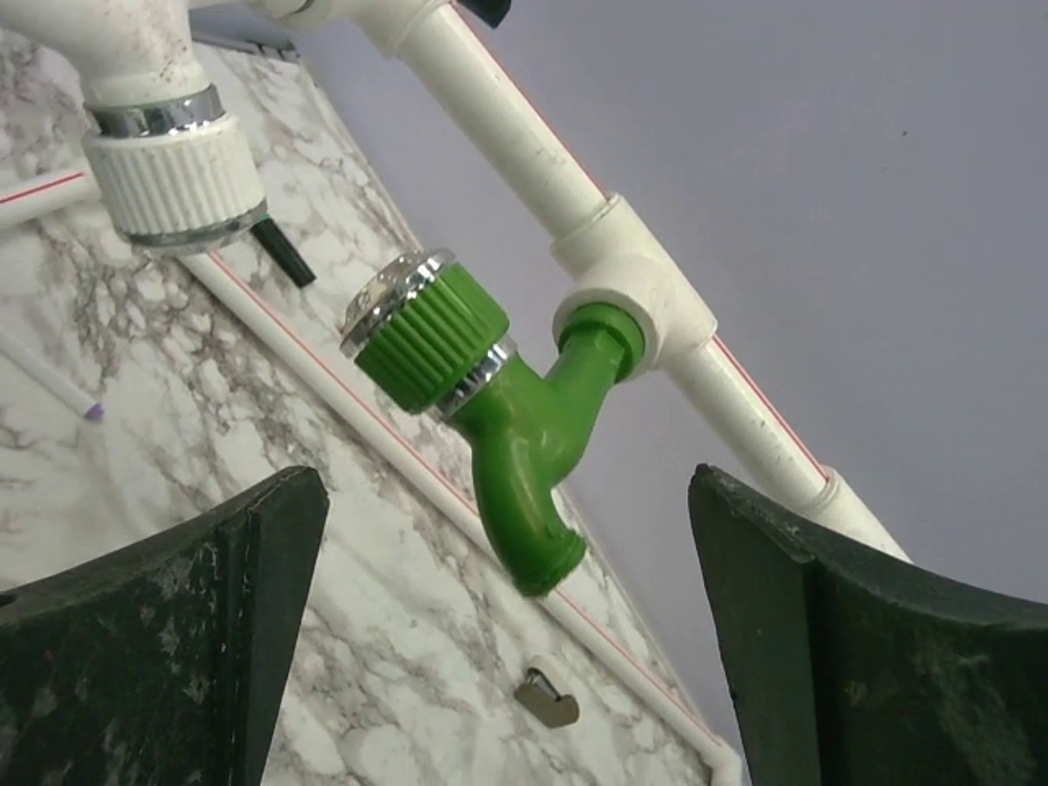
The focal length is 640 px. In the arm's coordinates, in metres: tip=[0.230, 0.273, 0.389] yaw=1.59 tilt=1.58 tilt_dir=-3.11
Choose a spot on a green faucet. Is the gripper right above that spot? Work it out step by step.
Green faucet: pixel (428, 334)
Where the gripper would land: (490, 490)
Error right in the image ≈ -0.027 m
Error up in the image ≈ 0.028 m
Image right, in the arm's axes = (cos(yaw), sin(yaw)) = (cos(1.59), sin(1.59)) = (-0.019, 1.000)
Image up, in the arm's axes = (-sin(yaw), cos(yaw)) = (-1.000, -0.019)
Move = error right × image right + error up × image up = -0.027 × (-0.019, 1.000) + 0.028 × (-1.000, -0.019) = (-0.027, -0.028) m
Goal = tip + move = (0.230, 0.273) + (-0.027, -0.028) = (0.203, 0.245) m
Distance to move = √((-0.027)² + (-0.028)²) = 0.039 m
Lined up (within 0.02 m)? 0.039 ≥ 0.02, so no
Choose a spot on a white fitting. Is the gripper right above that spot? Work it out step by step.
White fitting: pixel (128, 48)
Where the gripper would land: (490, 490)
Error right in the image ≈ -0.109 m
Error up in the image ≈ 0.064 m
Image right, in the arm's axes = (cos(yaw), sin(yaw)) = (cos(1.59), sin(1.59)) = (-0.019, 1.000)
Image up, in the arm's axes = (-sin(yaw), cos(yaw)) = (-1.000, -0.019)
Move = error right × image right + error up × image up = -0.109 × (-0.019, 1.000) + 0.064 × (-1.000, -0.019) = (-0.062, -0.110) m
Goal = tip + move = (0.230, 0.273) + (-0.062, -0.110) = (0.168, 0.163) m
Distance to move = √((-0.062)² + (-0.110)²) = 0.126 m
Lined up (within 0.02 m)? 0.126 ≥ 0.02, so no
